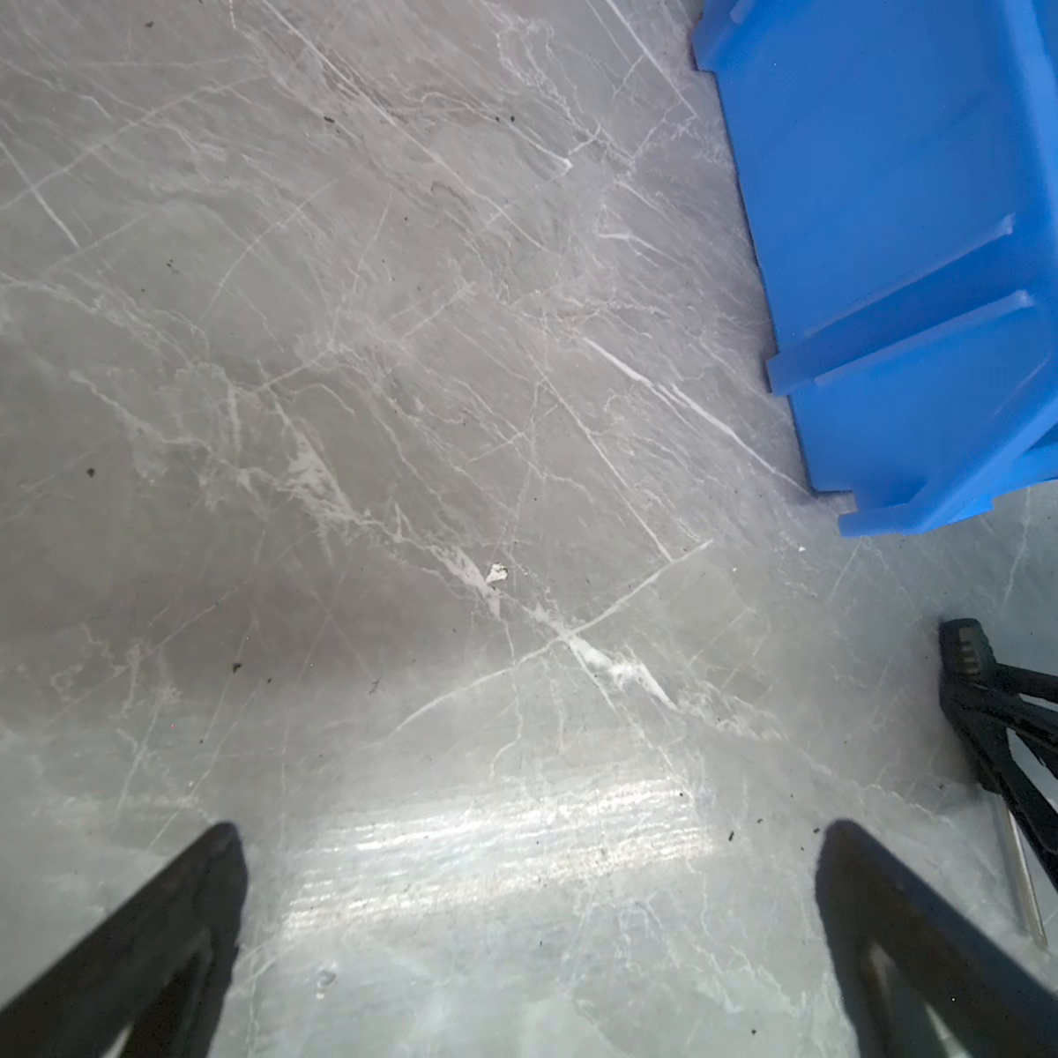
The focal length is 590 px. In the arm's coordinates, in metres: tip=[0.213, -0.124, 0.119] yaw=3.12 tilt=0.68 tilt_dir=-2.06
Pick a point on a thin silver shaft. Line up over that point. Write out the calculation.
Thin silver shaft: pixel (1022, 875)
Going straight down, the gripper lands at: (422, 729)
Error right in the picture ≈ 0.277 m
Error up in the picture ≈ -0.079 m
Picture right, in the arm's axes = (cos(yaw), sin(yaw)) = (cos(3.12), sin(3.12)) = (-1.000, 0.022)
Picture up, in the arm's axes = (-sin(yaw), cos(yaw)) = (-0.022, -1.000)
Move = error right · picture right + error up · picture up = 0.277 · (-1.000, 0.022) + (-0.079) · (-0.022, -1.000) = (-0.275, 0.085) m
Target = tip + move = (0.213, -0.124) + (-0.275, 0.085) = (-0.062, -0.039) m
Distance to move = √((-0.275)² + 0.085²) = 0.288 m
Lined up already (within 0.02 m)? 0.288 ≥ 0.02, so no
